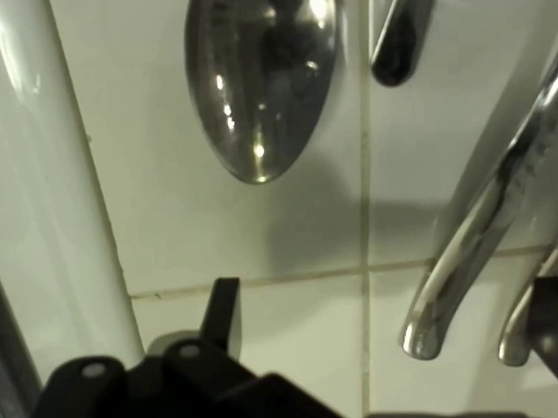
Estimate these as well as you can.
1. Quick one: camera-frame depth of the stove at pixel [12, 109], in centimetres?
about 15.1 centimetres
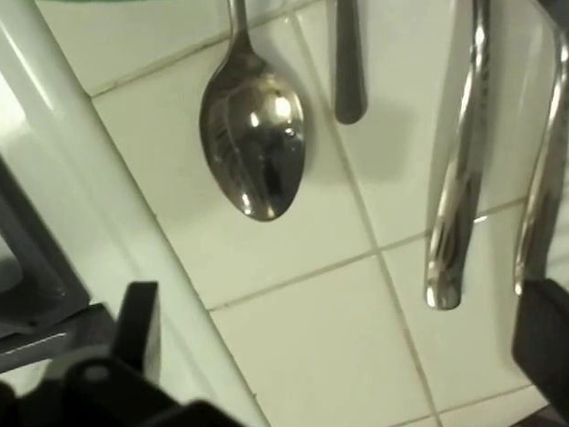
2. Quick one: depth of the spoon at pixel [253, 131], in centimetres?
about 23.5 centimetres
